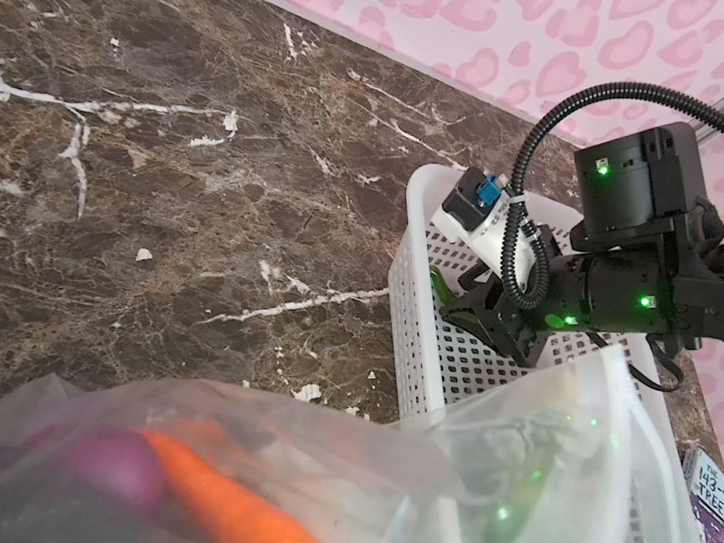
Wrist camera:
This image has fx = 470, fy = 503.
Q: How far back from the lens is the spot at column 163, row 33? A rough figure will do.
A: The spot at column 163, row 33 is at a depth of 0.44 metres.
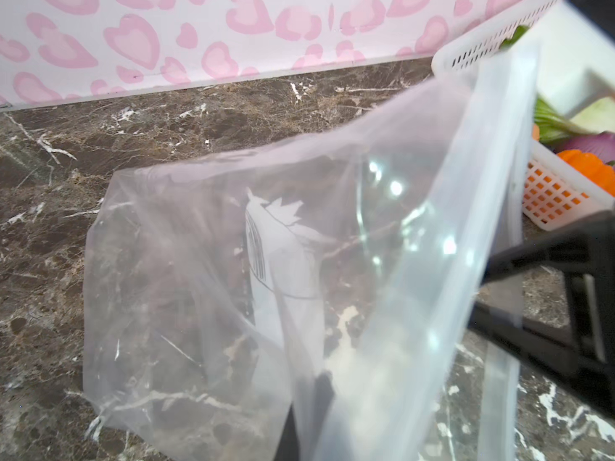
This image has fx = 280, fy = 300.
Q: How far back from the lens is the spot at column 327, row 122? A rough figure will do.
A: The spot at column 327, row 122 is at a depth of 0.43 metres.
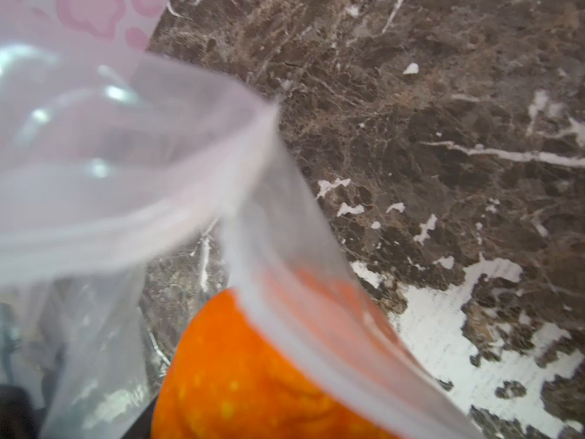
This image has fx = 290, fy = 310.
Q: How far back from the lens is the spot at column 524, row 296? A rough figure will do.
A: The spot at column 524, row 296 is at a depth of 0.17 metres.
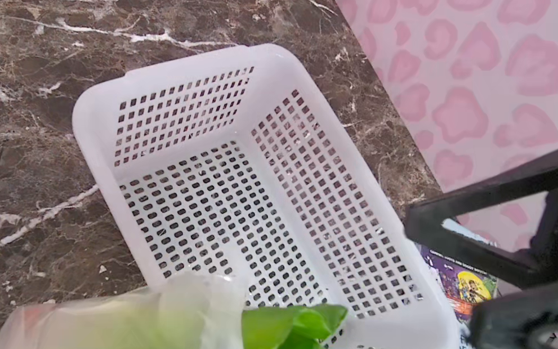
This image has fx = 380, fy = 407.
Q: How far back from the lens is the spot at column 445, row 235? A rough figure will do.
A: The spot at column 445, row 235 is at a depth of 0.19 metres.
